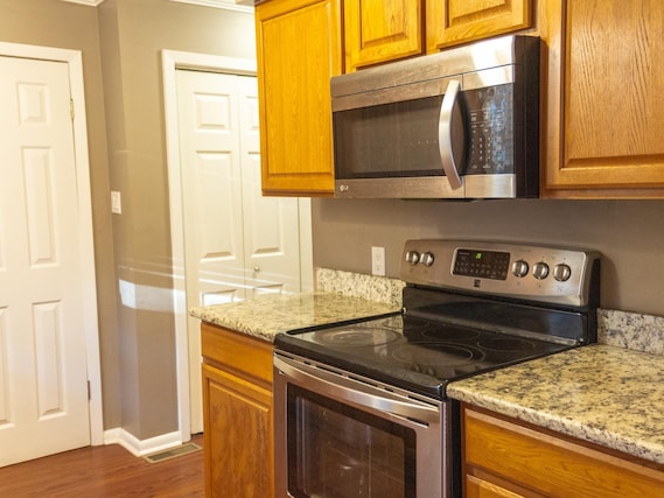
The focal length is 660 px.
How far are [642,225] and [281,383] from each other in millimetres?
1070

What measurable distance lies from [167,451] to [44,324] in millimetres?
879

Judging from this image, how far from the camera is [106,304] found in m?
3.44

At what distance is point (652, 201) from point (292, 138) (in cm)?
120

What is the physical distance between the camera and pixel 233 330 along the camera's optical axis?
7.19ft

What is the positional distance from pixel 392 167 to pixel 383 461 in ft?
2.64

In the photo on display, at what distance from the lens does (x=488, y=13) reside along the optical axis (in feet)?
5.40

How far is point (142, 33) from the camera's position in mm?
3185

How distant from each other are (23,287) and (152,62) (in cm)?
125

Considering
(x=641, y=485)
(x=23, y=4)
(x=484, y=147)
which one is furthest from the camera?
(x=23, y=4)

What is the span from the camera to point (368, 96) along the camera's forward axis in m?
1.93

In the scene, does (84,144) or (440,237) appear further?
(84,144)

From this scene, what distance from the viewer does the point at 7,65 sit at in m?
3.09

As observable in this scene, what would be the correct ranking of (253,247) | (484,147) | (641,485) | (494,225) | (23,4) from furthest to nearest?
(253,247) > (23,4) > (494,225) > (484,147) > (641,485)

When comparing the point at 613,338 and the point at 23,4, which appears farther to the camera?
the point at 23,4

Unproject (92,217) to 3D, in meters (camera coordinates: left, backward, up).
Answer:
(1.20, -3.36, 0.16)

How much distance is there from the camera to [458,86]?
5.35ft

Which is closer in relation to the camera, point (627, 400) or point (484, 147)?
point (627, 400)

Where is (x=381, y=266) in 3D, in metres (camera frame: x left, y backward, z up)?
(-0.18, -2.45, -0.06)

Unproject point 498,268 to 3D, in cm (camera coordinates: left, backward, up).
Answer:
(-48, -192, -6)

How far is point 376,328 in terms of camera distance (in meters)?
2.03

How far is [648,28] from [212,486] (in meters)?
2.01

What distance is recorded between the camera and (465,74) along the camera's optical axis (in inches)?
64.4
